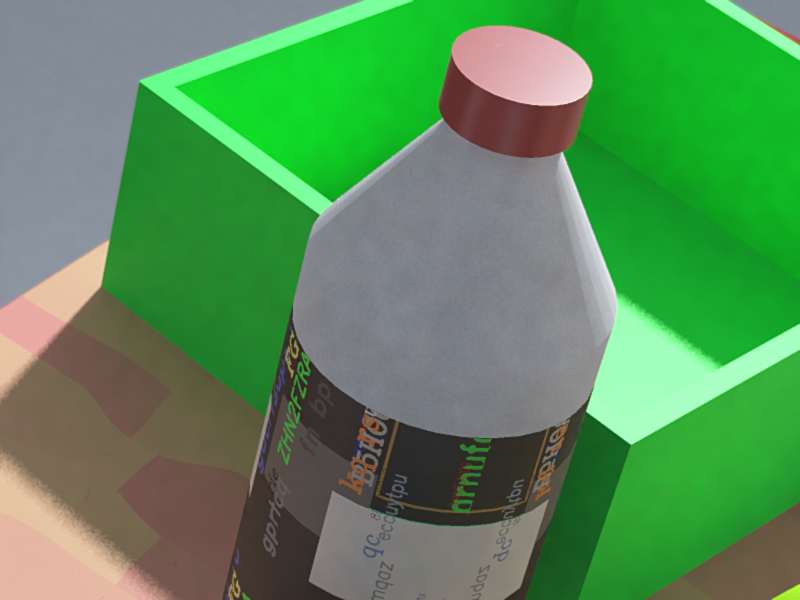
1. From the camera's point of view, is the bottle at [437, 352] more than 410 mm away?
yes
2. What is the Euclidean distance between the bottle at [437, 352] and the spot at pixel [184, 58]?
~2134 mm
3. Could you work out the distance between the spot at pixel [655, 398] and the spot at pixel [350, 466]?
~209 mm
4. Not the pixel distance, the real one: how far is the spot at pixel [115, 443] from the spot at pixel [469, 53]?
~201 mm
